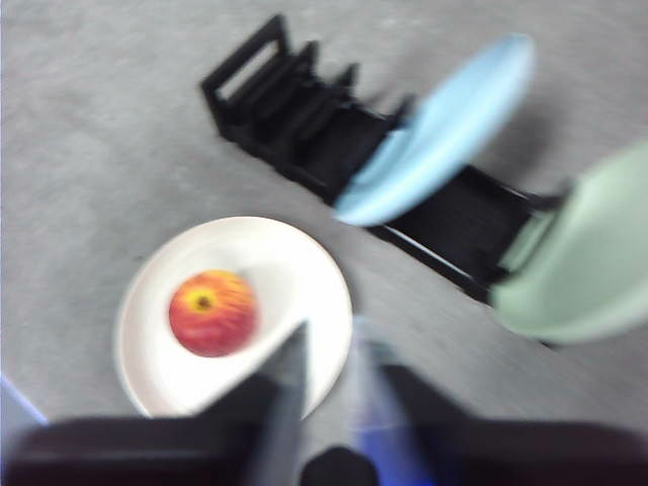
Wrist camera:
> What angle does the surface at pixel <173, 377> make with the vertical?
74 deg
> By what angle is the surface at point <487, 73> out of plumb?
39 deg
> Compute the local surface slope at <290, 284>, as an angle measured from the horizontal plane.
13 deg
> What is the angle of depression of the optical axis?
67 deg
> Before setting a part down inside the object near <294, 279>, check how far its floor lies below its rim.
2.5 cm
